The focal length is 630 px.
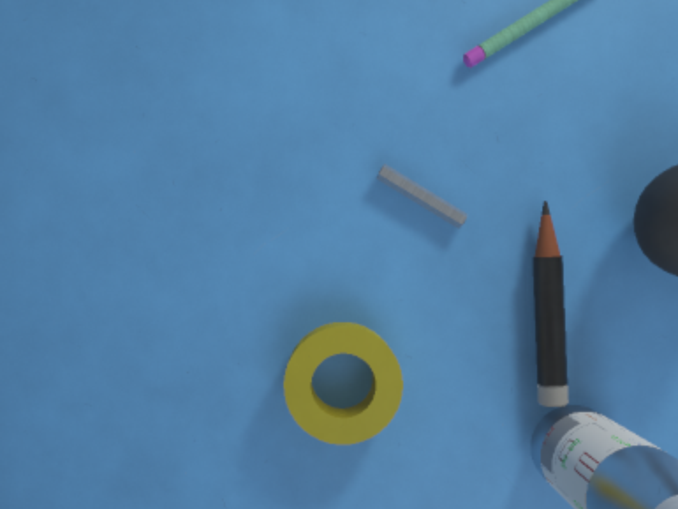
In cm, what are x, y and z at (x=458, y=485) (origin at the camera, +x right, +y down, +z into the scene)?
(6.3, 12.2, 32.7)

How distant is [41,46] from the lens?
0.318 meters

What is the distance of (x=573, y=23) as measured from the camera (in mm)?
328

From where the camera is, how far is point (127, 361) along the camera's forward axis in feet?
1.053

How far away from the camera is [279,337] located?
1.062 feet

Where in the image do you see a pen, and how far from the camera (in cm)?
(539, 14), 31.9 cm

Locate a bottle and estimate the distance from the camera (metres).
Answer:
(640, 499), 0.234 metres

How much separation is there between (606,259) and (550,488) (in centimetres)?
12.4

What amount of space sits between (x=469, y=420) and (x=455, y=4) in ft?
0.704

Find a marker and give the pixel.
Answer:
[550,316]

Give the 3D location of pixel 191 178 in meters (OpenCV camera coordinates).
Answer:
(-0.076, -0.038, 0.321)

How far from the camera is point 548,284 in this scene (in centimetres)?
31.4

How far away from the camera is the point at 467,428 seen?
0.327 metres

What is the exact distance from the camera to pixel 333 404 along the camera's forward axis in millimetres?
325

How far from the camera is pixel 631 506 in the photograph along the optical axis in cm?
23.6
